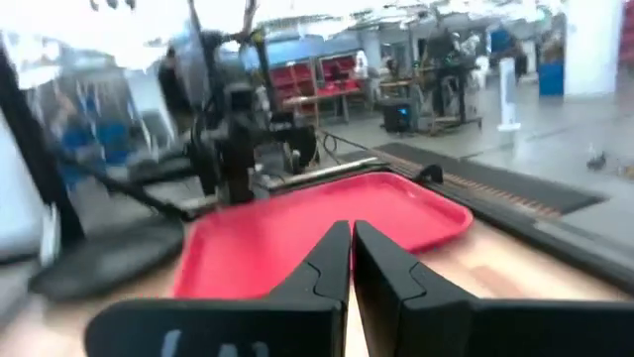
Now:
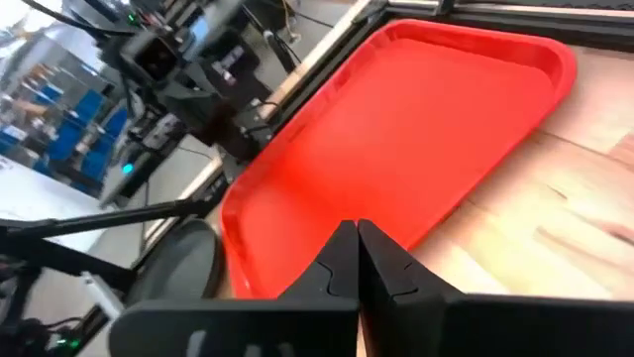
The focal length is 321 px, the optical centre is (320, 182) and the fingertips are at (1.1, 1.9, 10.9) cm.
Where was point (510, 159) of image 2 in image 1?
[420, 254]
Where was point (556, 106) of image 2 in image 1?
[453, 237]
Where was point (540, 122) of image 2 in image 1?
[440, 240]
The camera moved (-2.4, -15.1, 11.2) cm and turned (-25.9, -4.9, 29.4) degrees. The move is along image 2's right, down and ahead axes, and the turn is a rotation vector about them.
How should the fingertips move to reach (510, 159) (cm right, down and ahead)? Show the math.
Same point in image 1: (420, 254)
Lens distortion: small
With the camera's turn undone = (420, 254) rotated by (25.9, 4.9, -29.4) degrees = (441, 42)
Disparity in y = 42 - 159 = -117 px
Pixels from centre = 42 - 182 = -140 px
Depth = (focal length * move down - pixels from centre * move ahead) / disparity = (321 * (-15.1) - (-140) * 11.2) / (-117) = (-4847.1 - (-1568)) / (-117) = -3279.1 / (-117) = 28.0 cm
Right of the camera = (x - centre x) * depth / focal length = (510 - 320) * 28.0 / 321 = 16.6 cm
Down from the camera = (y - centre y) * depth / focal length = (159 - 182) * 28.0 / 321 = -2.0 cm
From the fingertips = (right, down, depth) - fingertips = (16.6, -2.0, 28.0) - (1.1, 1.9, 10.9) = (15.5, -3.9, 17.1) cm
Would closing now pinch that exact spot? no
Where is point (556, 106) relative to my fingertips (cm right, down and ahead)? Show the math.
Same point in image 1: (453, 237)
Lens distortion: small
With the camera's turn undone = (453, 237) rotated by (25.9, 4.9, -29.4) degrees = (469, 3)
Disparity in y = 3 - 106 = -103 px
Pixels from centre = 3 - 182 = -179 px
Depth = (focal length * move down - pixels from centre * move ahead) / disparity = (321 * (-15.1) - (-179) * 11.2) / (-103) = (-4847.1 - (-2004.8)) / (-103) = -2842.3 / (-103) = 27.6 cm
Right of the camera: about 20.5 cm
Down from the camera: about -6.6 cm
From the fingertips = (right, down, depth) - fingertips = (20.5, -6.6, 27.6) - (1.1, 1.9, 10.9) = (19.4, -8.5, 16.7) cm
Would closing now pinch that exact spot? no
